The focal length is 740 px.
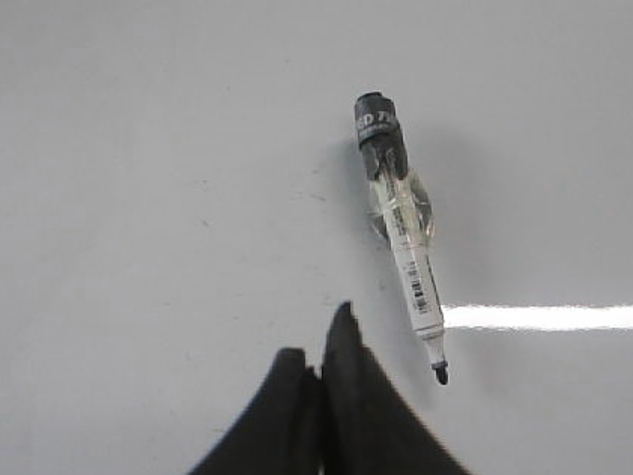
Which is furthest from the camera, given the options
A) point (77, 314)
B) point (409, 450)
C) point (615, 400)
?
point (77, 314)

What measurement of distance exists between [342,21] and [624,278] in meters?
0.187

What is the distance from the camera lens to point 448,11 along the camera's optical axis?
0.374 meters

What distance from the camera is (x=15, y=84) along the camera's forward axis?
38.2 centimetres

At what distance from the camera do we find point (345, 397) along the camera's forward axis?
104 mm

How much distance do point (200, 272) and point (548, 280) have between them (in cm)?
16.7

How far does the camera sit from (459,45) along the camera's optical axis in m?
0.371

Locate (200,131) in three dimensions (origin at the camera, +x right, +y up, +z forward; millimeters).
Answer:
(-58, 54, 373)

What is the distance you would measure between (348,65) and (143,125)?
0.354 feet

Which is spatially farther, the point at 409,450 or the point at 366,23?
the point at 366,23

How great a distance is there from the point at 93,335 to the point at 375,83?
0.186 meters

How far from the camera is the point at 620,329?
34.2 cm

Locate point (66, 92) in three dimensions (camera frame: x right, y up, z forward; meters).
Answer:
(-0.127, 0.074, 0.380)

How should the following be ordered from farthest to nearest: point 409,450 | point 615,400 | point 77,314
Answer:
point 77,314 > point 615,400 > point 409,450

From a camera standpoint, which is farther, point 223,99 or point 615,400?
point 223,99

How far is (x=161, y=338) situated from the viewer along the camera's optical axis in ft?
1.172

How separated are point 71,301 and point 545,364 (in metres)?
0.228

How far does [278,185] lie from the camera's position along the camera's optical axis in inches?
14.41

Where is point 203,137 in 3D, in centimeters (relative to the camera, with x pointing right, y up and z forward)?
(-5.7, 5.0, 37.2)

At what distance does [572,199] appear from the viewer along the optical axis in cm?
35.4

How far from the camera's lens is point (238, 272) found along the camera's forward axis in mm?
360

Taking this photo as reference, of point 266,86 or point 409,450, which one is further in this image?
point 266,86
